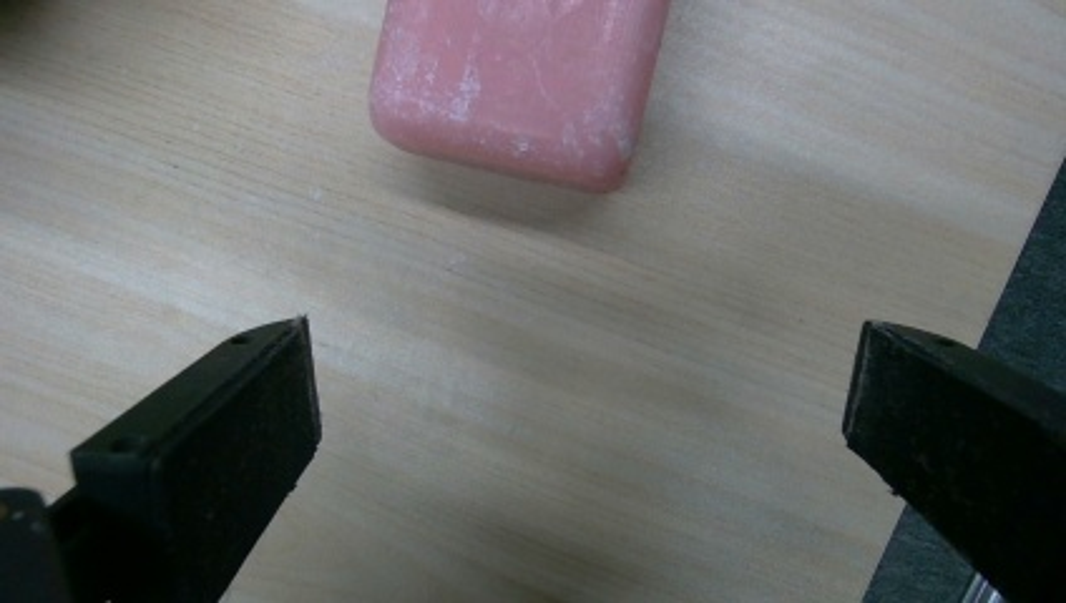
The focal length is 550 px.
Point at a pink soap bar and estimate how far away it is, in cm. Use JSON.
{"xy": [511, 79], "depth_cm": 10.0}
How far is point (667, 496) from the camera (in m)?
0.136
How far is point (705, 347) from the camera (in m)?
0.132
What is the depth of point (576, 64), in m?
0.099
